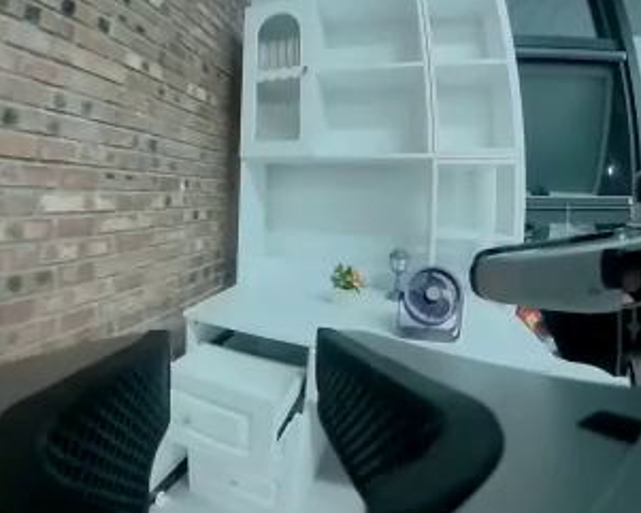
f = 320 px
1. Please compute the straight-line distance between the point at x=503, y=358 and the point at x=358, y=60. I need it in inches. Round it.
Roughly 47 inches.
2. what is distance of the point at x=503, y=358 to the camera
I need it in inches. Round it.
Close to 31 inches.
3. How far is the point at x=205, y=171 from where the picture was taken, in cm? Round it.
Depth: 116 centimetres.
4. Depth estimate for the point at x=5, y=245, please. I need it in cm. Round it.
Its depth is about 45 centimetres.
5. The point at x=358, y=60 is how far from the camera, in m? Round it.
About 1.24 metres from the camera.
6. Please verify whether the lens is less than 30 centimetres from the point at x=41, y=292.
Nope
